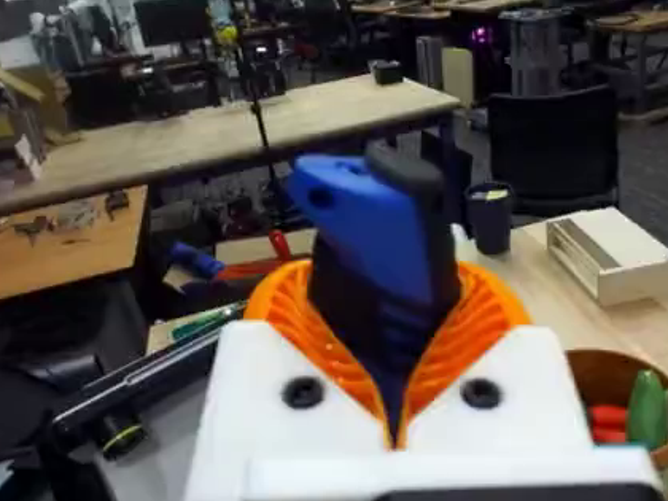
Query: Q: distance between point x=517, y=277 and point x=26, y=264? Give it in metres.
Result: 1.39
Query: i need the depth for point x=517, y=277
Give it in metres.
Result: 0.91
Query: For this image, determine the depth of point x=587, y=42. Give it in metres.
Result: 4.30
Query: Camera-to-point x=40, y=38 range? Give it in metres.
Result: 4.39
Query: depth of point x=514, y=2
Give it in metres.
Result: 4.01
